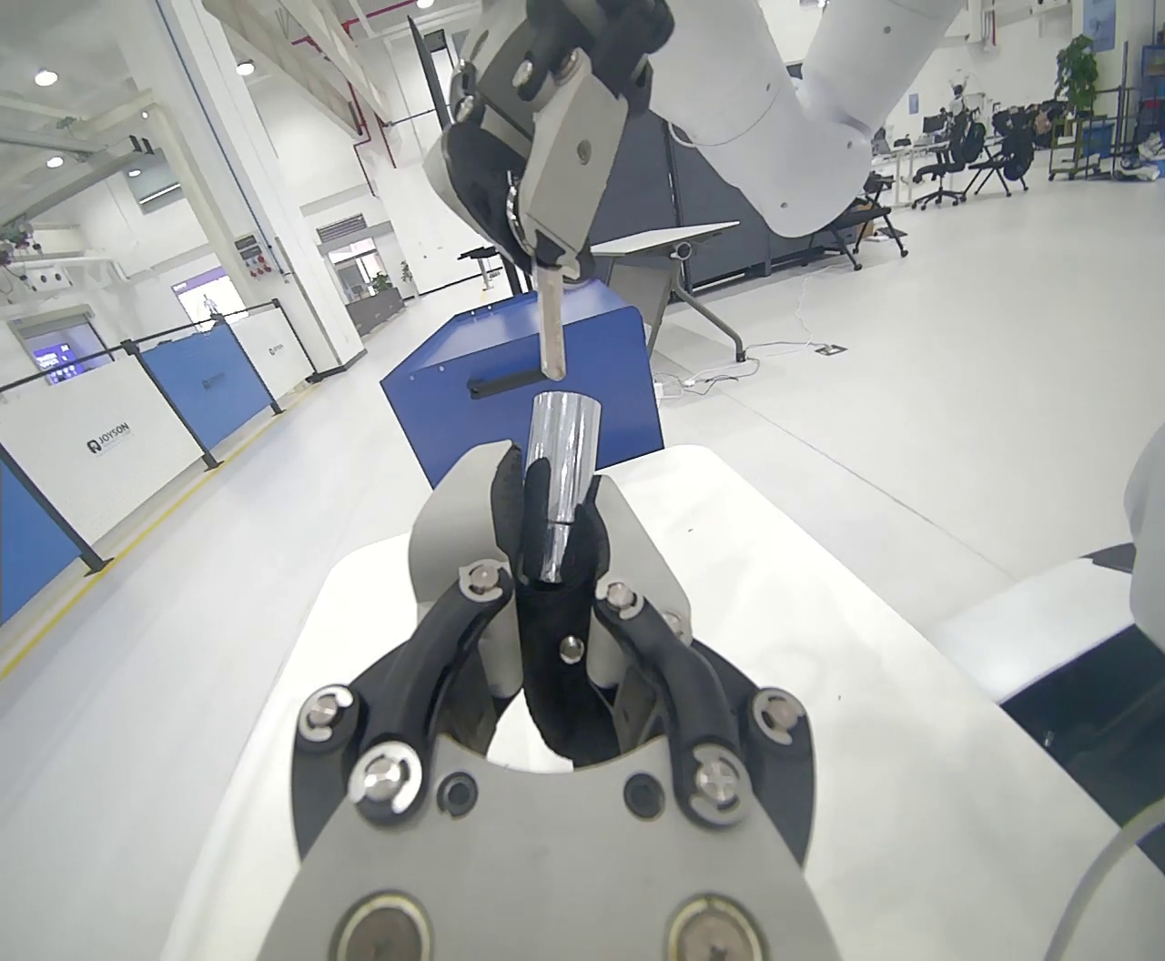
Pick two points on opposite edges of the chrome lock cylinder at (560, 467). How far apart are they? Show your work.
Actual size ≈ 4.9 cm
Endpoints: (547, 579), (569, 391)
Size in the image = sqrt((569 - 547)^2 + (579 - 391)^2) = 189 px
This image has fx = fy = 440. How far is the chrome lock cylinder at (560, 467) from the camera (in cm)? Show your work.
Depth = focal length * actual size / size in the image = 440 * 4.9 / 189 = 11.4 cm
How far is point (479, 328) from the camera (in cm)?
88.7
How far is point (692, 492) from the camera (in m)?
0.56
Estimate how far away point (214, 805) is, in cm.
101.8
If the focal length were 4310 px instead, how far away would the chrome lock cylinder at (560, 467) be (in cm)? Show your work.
Depth = focal length * actual size / size in the image = 4310 * 4.9 / 189 = 111.7 cm
